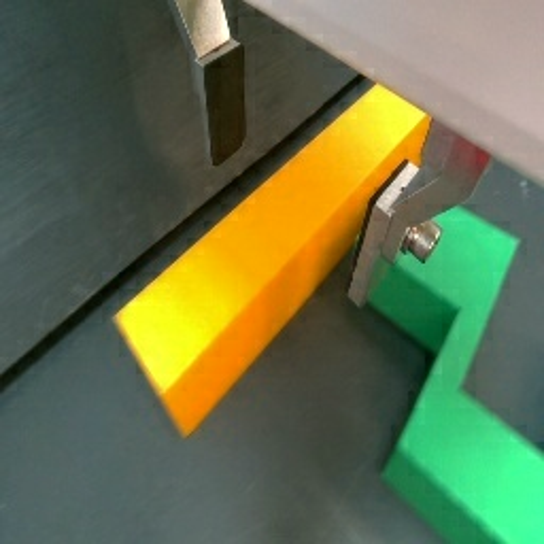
- Which one is deeper in the image, the spot at pixel (215, 258) or the spot at pixel (464, 451)?
a) the spot at pixel (464, 451) b) the spot at pixel (215, 258)
- b
- Checking: how far is the spot at pixel (368, 438) from my camera right now?
a) 7.7 centimetres b) 2.2 centimetres c) 14.4 centimetres d) 4.1 centimetres
- c
- What's the camera depth reading for the spot at pixel (52, 273)?
a) 46.6 centimetres b) 16.9 centimetres c) 28.1 centimetres d) 77.3 centimetres
- b
- What's the camera's distance to the spot at pixel (83, 241)?
a) 10.7 centimetres b) 17.6 centimetres c) 6.5 centimetres d) 4.0 centimetres
- b
- From the spot at pixel (52, 273), how far is the spot at pixel (207, 266)?
a) 18.4 centimetres b) 8.7 centimetres
- b
